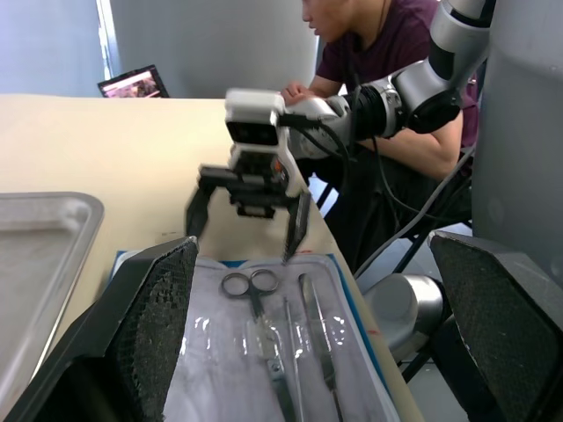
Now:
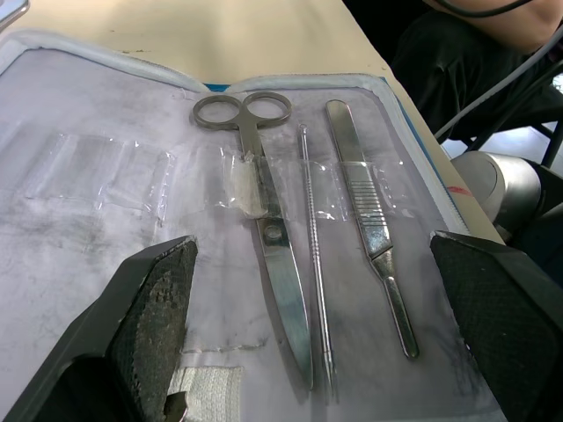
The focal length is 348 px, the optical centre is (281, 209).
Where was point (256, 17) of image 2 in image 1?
hidden
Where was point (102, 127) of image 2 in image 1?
hidden
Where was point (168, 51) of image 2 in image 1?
hidden
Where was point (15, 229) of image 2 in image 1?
hidden
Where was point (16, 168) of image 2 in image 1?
hidden
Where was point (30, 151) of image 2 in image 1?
hidden
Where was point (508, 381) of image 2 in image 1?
on the gripper
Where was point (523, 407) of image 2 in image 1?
on the gripper
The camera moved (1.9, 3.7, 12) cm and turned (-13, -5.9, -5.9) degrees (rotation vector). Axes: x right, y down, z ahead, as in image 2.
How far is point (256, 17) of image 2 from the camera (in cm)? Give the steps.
Same point in image 1: hidden, so can't triangulate
Depth by eye ~ 25.8 cm
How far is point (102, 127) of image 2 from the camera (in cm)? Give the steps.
Same point in image 1: hidden, so can't triangulate
Depth by eye ~ 13.9 cm
